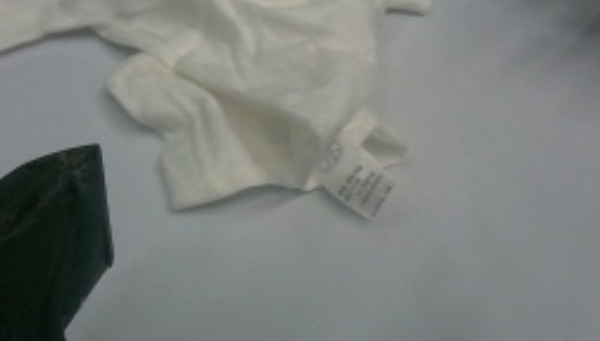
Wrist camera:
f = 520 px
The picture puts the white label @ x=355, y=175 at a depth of 19.9cm.
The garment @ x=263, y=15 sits 24.2cm from the camera.
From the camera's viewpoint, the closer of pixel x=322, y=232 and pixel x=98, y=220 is pixel x=98, y=220.
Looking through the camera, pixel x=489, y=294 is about 18.1cm away.
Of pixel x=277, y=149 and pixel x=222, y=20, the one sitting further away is pixel x=222, y=20.
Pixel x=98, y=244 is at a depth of 8.4cm.
